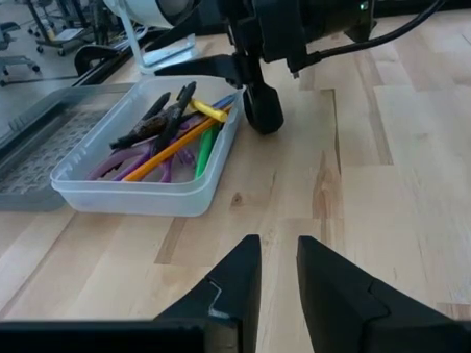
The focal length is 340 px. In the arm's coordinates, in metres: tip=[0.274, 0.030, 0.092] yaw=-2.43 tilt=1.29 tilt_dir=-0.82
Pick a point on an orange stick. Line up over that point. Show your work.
Orange stick: pixel (167, 152)
Where the gripper would land: below the picture
Offset right in the picture: about -0.091 m
Offset up in the picture: about 0.185 m
Picture right, in the arm's axes = (cos(yaw), sin(yaw)) = (cos(-2.43), sin(-2.43)) = (-0.757, -0.653)
Picture up, in the arm's axes = (-sin(yaw), cos(yaw)) = (0.653, -0.757)
Move = offset right * picture right + offset up * picture up = -0.091 * (-0.757, -0.653) + 0.185 * (0.653, -0.757) = (0.190, -0.081) m
Goal = tip + move = (0.274, 0.030) + (0.190, -0.081) = (0.464, -0.051) m
Distance to move = sqrt(0.190^2 + (-0.081)^2) = 0.207 m
Lined up to begin with (within 0.02 m)? 0.207 >= 0.02, so no
